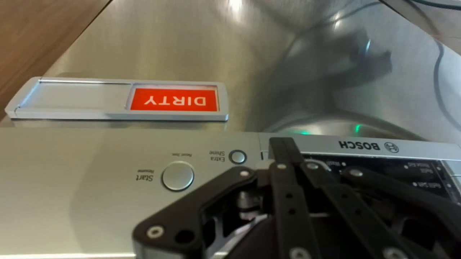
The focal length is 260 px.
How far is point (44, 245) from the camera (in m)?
0.148
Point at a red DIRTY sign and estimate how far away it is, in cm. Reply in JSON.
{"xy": [174, 99], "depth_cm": 24.3}
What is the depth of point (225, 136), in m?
0.208
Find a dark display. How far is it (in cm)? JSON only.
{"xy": [396, 170], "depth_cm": 20.5}
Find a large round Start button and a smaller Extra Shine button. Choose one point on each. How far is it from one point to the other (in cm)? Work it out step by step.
Large round Start button: pixel (178, 176), depth ≈ 17.9 cm
Smaller Extra Shine button: pixel (237, 157), depth ≈ 19.4 cm
Offset in the image plane ≈ 4.2 cm
Depth offset = 19.4 - 17.9 = 1.5 cm
Total distance = √(offset in the image plane² + depth offset²) = √(4.2² + 1.5²) = 4.5 cm
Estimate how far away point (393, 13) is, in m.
0.616
